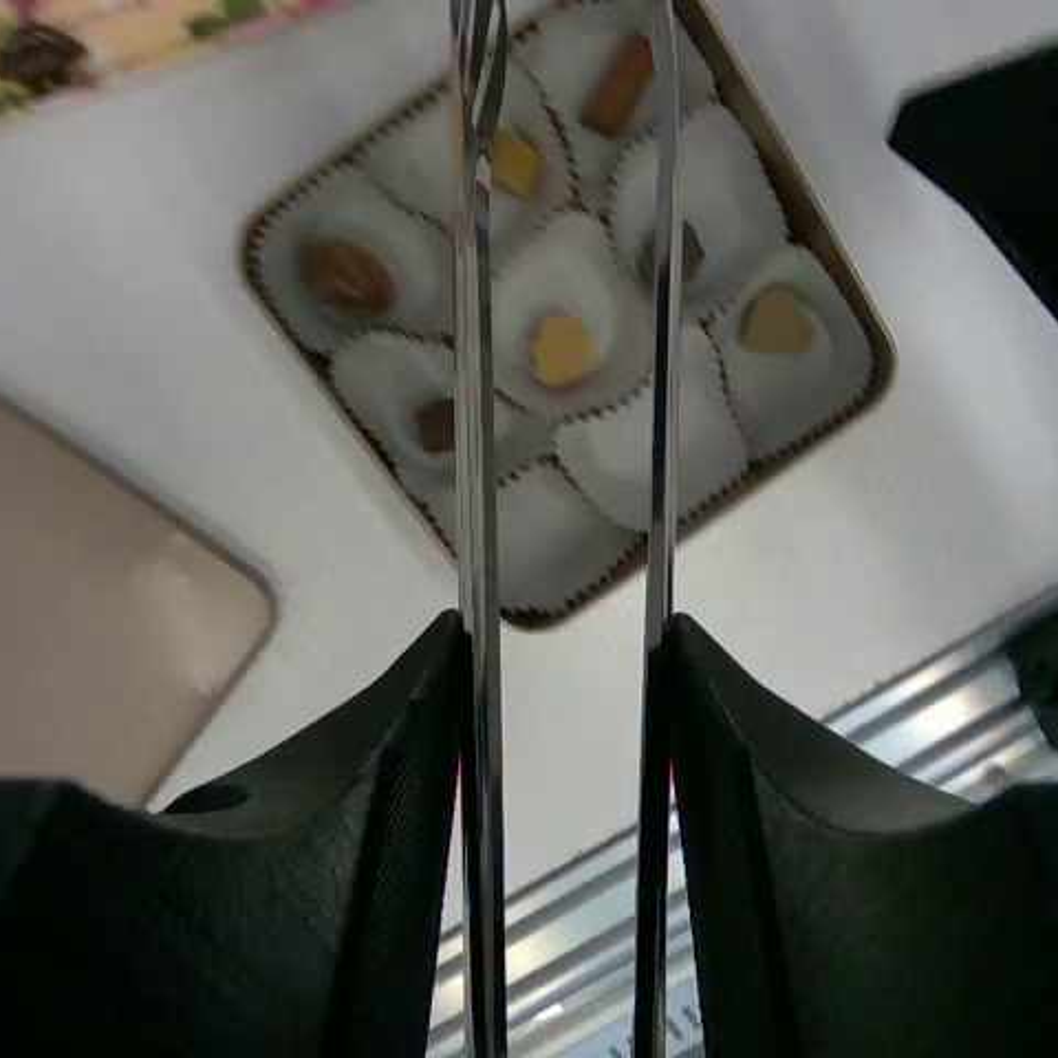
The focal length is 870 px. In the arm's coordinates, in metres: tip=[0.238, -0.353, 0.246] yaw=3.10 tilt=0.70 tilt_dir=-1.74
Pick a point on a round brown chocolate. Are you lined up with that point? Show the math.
Round brown chocolate: pixel (344, 274)
Spot straight below the gripper: (511, 489)
Offset right in the picture ≈ -0.062 m
Offset up in the picture ≈ 0.082 m
Picture right, in the arm's axes = (cos(yaw), sin(yaw)) = (cos(3.10), sin(3.10)) = (-0.999, 0.042)
Picture up, in the arm's axes = (-sin(yaw), cos(yaw)) = (-0.042, -0.999)
Move = offset right · picture right + offset up · picture up = -0.062 · (-0.999, 0.042) + 0.082 · (-0.042, -0.999) = (0.058, -0.085) m
Target = tip + move = (0.238, -0.353) + (0.058, -0.085) = (0.296, -0.438) m
Distance to move = √(0.058² + (-0.085)²) = 0.103 m
Lined up (within 0.02 m)? 0.103 ≥ 0.02, so no
